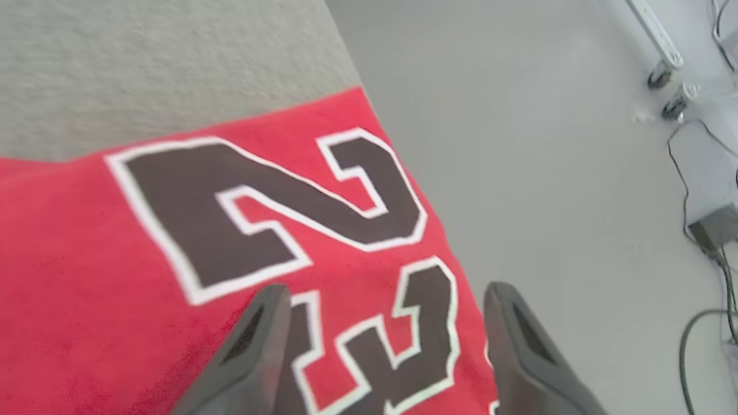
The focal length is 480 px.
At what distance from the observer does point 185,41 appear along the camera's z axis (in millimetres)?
214

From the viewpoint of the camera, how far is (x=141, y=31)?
8.23 inches

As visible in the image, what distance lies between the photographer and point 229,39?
0.22 m

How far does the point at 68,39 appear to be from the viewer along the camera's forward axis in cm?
19.3

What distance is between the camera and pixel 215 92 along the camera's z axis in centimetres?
20.5

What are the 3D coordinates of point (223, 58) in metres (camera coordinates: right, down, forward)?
(-0.065, -0.066, 0.214)

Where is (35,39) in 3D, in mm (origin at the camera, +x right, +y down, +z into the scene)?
(-131, -66, 187)

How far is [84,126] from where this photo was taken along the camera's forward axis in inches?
6.96

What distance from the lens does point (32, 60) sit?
181mm

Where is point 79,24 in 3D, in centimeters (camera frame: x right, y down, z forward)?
(-12.0, -7.6, 19.8)

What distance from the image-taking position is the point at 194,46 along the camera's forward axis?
213mm

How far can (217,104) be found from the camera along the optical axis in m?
0.20
